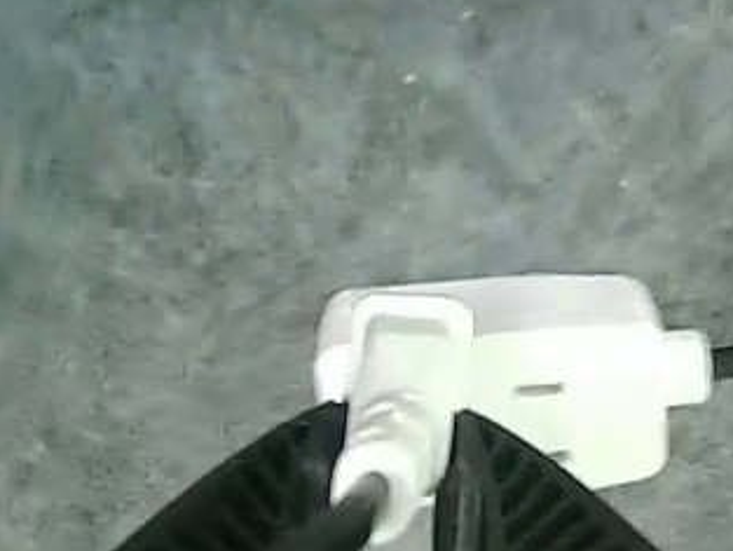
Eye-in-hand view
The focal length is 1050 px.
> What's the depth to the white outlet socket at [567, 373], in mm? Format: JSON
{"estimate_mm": 144}
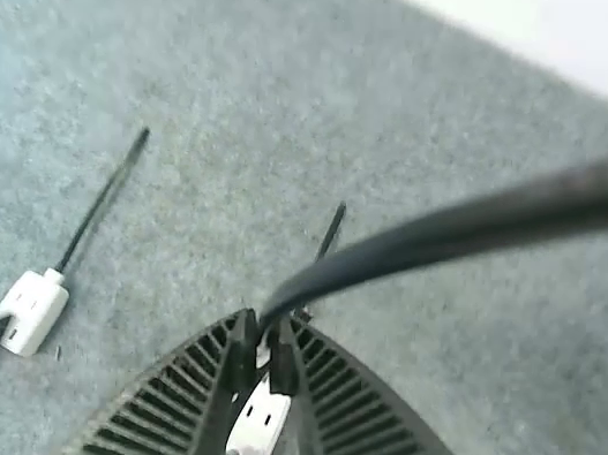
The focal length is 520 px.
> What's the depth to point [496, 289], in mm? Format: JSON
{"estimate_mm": 346}
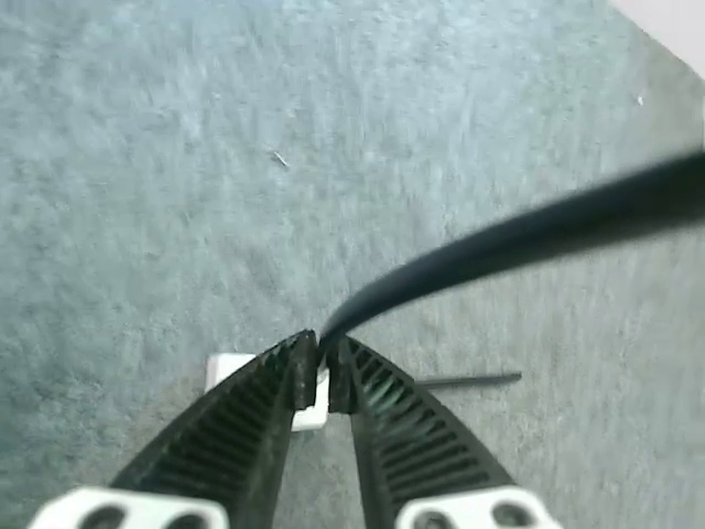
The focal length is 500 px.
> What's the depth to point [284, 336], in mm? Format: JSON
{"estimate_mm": 229}
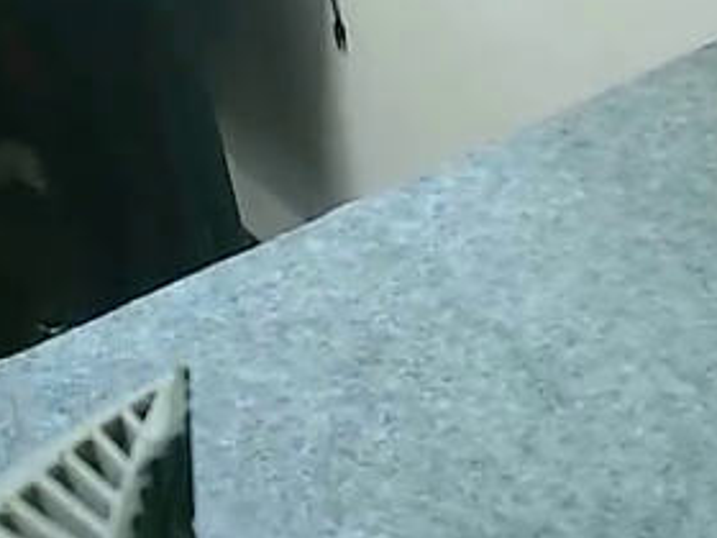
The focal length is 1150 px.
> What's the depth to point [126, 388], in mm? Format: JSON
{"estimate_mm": 454}
